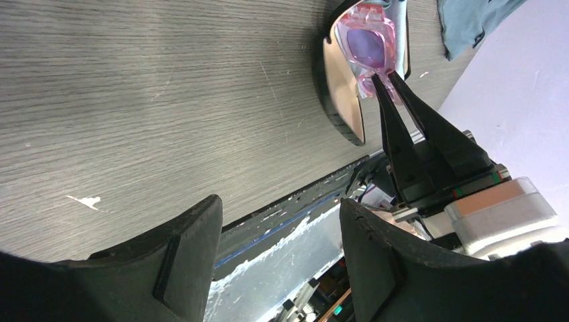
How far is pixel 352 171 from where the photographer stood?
1.738 ft

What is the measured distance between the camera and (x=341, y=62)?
26.5 centimetres

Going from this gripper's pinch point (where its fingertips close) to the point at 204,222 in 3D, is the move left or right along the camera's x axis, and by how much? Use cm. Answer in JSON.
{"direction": "left", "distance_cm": 2.9}

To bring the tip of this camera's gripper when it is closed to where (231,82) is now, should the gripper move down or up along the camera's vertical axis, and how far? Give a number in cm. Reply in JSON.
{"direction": "up", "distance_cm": 7.3}

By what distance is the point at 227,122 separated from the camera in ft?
0.72

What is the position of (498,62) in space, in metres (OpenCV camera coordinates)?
(0.484, -0.226, 0.647)

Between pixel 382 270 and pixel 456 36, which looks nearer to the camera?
pixel 382 270

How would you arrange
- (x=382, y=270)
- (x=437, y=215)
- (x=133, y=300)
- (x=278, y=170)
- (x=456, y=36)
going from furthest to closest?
(x=456, y=36) → (x=278, y=170) → (x=437, y=215) → (x=382, y=270) → (x=133, y=300)

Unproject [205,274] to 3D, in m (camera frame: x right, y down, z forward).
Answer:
(-0.032, 0.045, 0.116)

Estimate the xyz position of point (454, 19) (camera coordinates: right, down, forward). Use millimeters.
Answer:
(236, -200, 398)

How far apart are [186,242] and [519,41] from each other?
79.9 cm

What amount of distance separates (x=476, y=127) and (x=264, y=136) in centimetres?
67.5

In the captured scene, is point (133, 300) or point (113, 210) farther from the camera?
point (113, 210)

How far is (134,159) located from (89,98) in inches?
1.96

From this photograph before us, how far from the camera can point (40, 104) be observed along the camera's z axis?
0.421 ft

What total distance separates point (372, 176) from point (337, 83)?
355 millimetres

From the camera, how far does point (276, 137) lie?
282mm

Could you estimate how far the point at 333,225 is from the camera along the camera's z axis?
2.199 feet

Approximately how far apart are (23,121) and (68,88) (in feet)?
0.08

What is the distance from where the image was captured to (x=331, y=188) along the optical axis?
506 millimetres

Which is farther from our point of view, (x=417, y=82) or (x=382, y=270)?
(x=417, y=82)

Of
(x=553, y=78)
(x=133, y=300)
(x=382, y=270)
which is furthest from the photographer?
(x=553, y=78)

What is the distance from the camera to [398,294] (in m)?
0.07

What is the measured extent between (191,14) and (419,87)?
0.46 metres

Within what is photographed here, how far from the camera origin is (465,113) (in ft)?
2.38

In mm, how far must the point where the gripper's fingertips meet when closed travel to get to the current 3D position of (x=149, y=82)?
95

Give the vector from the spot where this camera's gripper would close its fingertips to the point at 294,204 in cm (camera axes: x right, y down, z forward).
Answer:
(1.8, 4.4, 27.6)
